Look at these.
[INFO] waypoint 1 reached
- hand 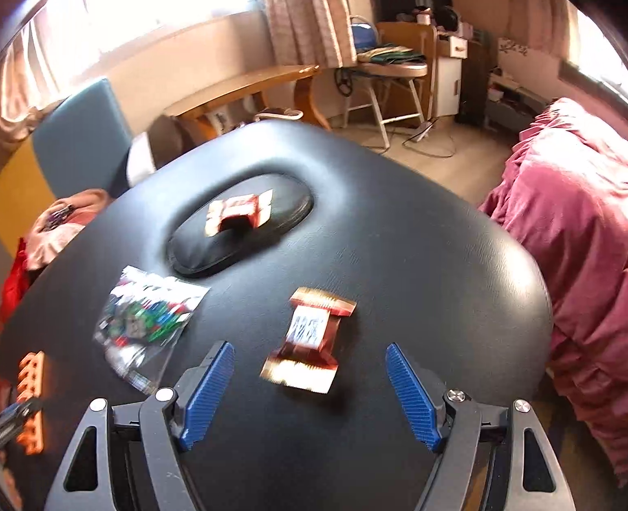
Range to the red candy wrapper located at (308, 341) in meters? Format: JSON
{"value_m": 0.125}

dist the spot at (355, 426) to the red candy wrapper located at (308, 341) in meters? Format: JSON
{"value_m": 0.054}

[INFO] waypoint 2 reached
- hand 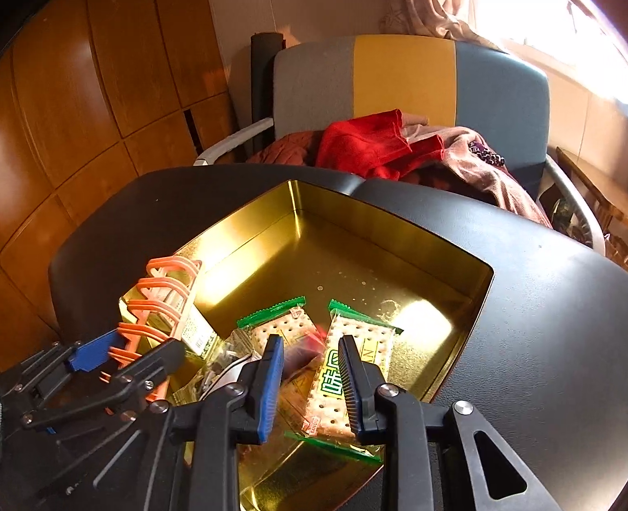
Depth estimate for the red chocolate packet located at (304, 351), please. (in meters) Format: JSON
{"value_m": 0.164}

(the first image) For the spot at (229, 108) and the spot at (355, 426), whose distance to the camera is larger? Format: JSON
{"value": "spot at (229, 108)"}

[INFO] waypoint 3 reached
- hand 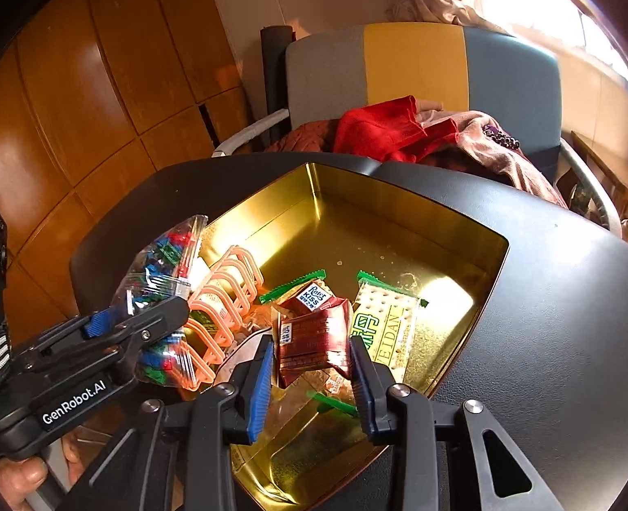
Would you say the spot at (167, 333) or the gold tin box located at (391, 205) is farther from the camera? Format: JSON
{"value": "gold tin box located at (391, 205)"}

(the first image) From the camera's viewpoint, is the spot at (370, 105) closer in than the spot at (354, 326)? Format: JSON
{"value": false}

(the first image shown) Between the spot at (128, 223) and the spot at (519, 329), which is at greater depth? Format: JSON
{"value": "spot at (128, 223)"}

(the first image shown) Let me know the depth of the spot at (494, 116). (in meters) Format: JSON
{"value_m": 1.398}

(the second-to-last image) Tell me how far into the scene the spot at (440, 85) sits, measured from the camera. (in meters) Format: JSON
{"value_m": 0.629}

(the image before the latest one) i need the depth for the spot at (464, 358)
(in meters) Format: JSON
{"value_m": 0.183}

